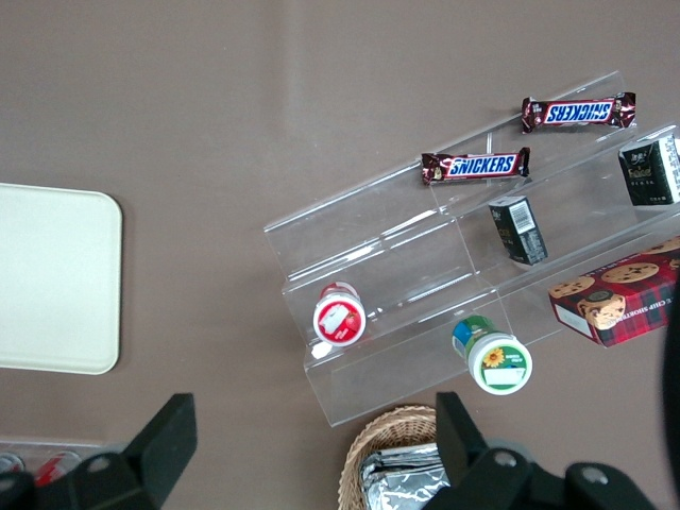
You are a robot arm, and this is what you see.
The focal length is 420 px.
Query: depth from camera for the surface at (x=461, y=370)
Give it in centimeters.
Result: 50.3cm
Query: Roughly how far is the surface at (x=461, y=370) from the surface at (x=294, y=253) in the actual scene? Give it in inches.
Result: 10.3in
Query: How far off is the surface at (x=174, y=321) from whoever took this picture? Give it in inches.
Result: 23.3in
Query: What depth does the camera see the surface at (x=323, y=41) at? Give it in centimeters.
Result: 54.9cm
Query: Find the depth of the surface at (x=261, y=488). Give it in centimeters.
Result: 62.5cm
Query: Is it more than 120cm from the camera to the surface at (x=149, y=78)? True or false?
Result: false
